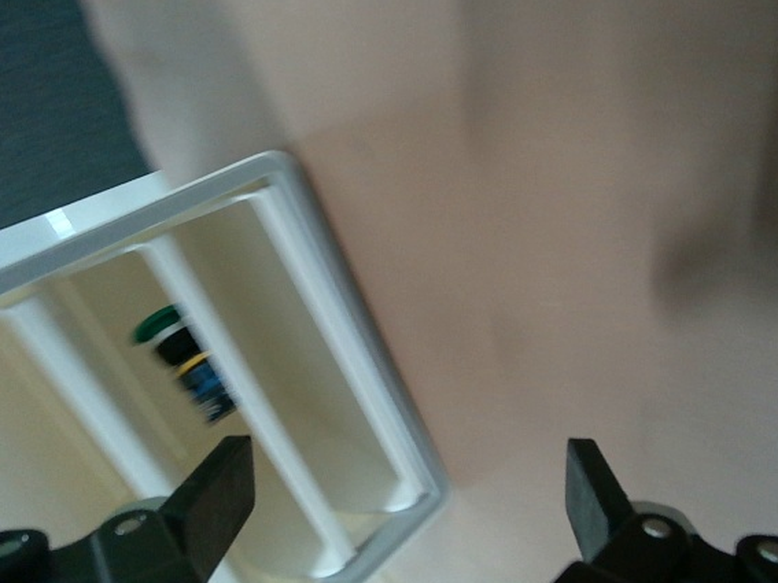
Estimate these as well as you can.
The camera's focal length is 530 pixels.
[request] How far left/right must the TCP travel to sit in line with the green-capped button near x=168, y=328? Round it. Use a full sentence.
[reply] I need to move sideways to line up with the green-capped button near x=168, y=328, and the move is 6 inches left.
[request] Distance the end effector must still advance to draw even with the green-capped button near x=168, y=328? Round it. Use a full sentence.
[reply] The along-axis distance from the fingertips to the green-capped button near x=168, y=328 works out to 7 inches.
